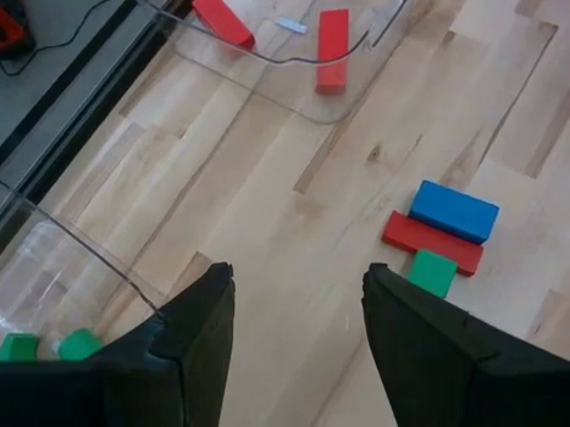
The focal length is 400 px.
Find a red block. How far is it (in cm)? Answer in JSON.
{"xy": [410, 236], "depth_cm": 31.8}
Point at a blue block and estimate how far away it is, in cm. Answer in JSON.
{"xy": [448, 209], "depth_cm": 30.7}
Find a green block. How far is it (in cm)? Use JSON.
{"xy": [432, 273], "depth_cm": 29.4}
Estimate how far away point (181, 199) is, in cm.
38.8
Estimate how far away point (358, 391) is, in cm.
30.5
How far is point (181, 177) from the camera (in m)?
0.395
